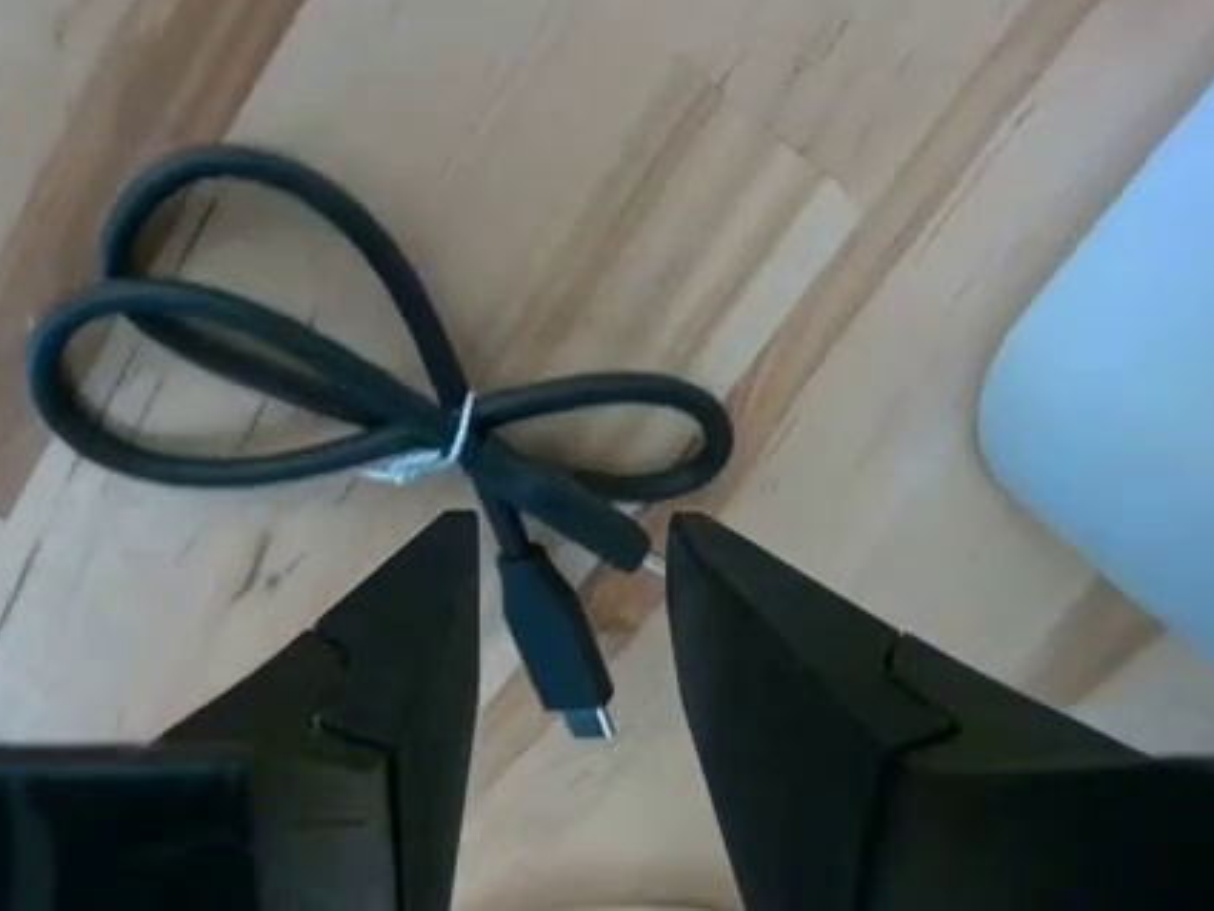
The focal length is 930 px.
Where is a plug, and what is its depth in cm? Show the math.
Pixel: (544, 609)
Edges: (524, 659), (591, 633)
Size in the image = √((591 - 524)² + (659 - 633)²) = 72 px
True size ≈ 1.2 cm
Distance = focal length × true size / size in the image = 930 × 1.2 / 72 = 15.5 cm
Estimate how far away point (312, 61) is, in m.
0.127
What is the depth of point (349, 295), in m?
0.140
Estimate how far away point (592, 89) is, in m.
0.135
